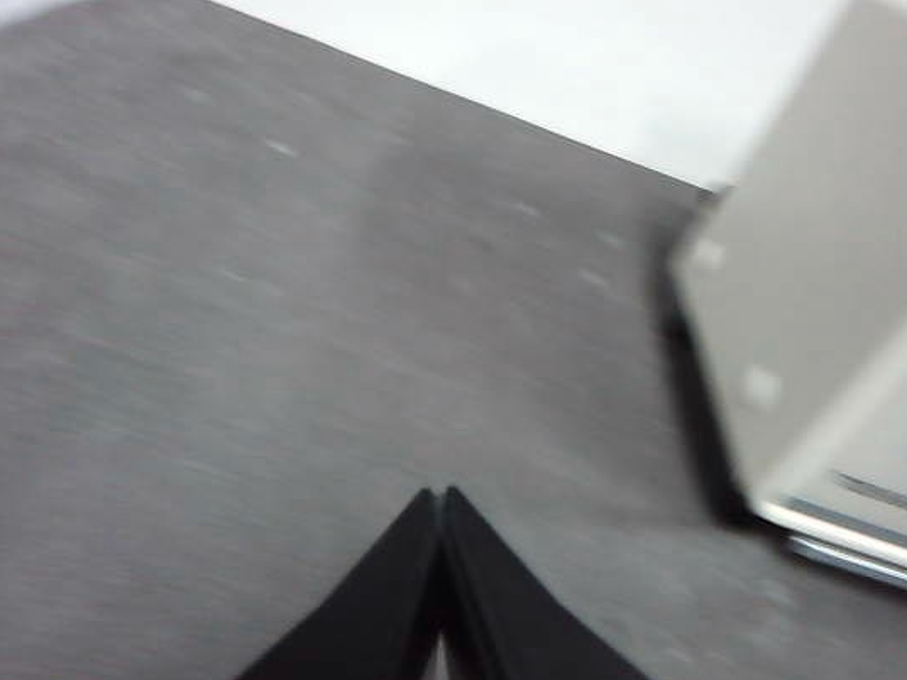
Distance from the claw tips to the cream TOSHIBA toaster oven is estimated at 0.239 m.
